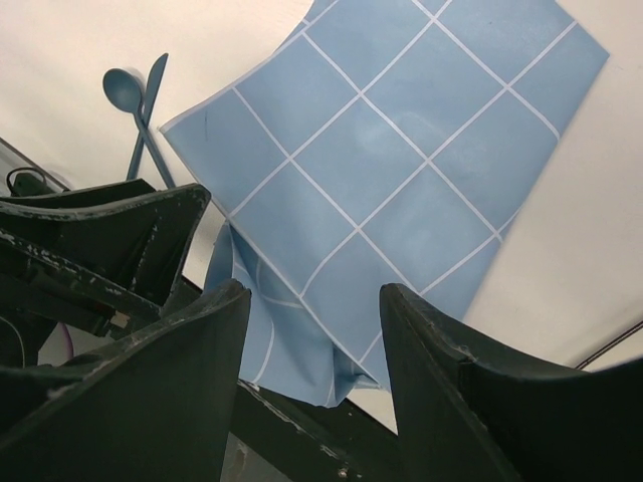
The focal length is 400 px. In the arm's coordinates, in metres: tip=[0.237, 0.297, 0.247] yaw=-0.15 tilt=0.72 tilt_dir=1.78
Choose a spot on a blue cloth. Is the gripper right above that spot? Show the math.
Blue cloth: at (376, 156)
Going straight down, the gripper lands at: (387, 211)
Error right in the image: about -0.013 m
Error up in the image: about 0.049 m
Image right, in the arm's axes = (cos(yaw), sin(yaw)) = (cos(-0.15), sin(-0.15)) = (0.989, -0.149)
Image up, in the arm's axes = (-sin(yaw), cos(yaw)) = (0.149, 0.989)
Move = error right * image right + error up * image up = -0.013 * (0.989, -0.149) + 0.049 * (0.149, 0.989) = (-0.006, 0.050) m
New position = tip + move = (0.237, 0.297) + (-0.006, 0.050) = (0.231, 0.347) m
Length of the move = sqrt((-0.006)^2 + 0.050^2) = 0.050 m
Lined up (within 0.02 m)? 0.050 >= 0.02, so no
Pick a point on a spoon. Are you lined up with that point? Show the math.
Spoon: at (122, 87)
Going straight down, the gripper lands at: (387, 211)
Error right in the image: about -0.288 m
Error up in the image: about 0.120 m
Image right, in the arm's axes = (cos(yaw), sin(yaw)) = (cos(-0.15), sin(-0.15)) = (0.989, -0.149)
Image up, in the arm's axes = (-sin(yaw), cos(yaw)) = (0.149, 0.989)
Move = error right * image right + error up * image up = -0.288 * (0.989, -0.149) + 0.120 * (0.149, 0.989) = (-0.267, 0.162) m
New position = tip + move = (0.237, 0.297) + (-0.267, 0.162) = (-0.030, 0.459) m
Length of the move = sqrt((-0.267)^2 + 0.162^2) = 0.312 m
Lined up (within 0.02 m)? 0.312 >= 0.02, so no
